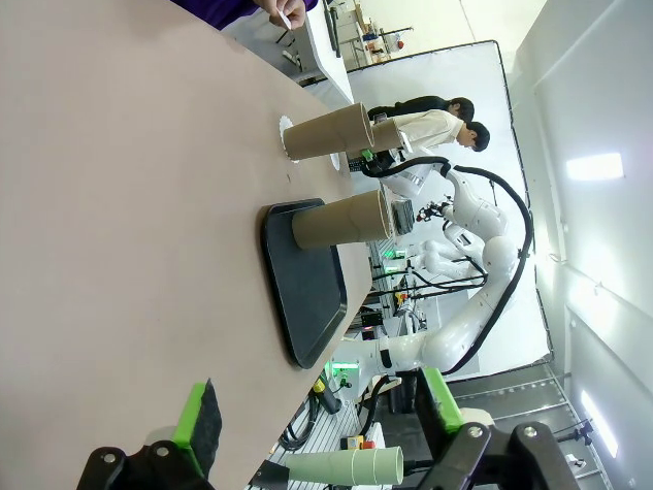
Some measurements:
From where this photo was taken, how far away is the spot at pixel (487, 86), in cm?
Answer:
319.6 centimetres.
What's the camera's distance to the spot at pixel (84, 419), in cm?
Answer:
19.7 centimetres.
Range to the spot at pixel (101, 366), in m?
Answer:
0.227 metres.
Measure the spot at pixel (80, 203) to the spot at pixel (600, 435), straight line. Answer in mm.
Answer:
3582 millimetres.
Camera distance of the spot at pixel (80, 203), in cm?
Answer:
23.8 centimetres.
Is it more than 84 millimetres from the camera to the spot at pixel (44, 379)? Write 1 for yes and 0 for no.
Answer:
1
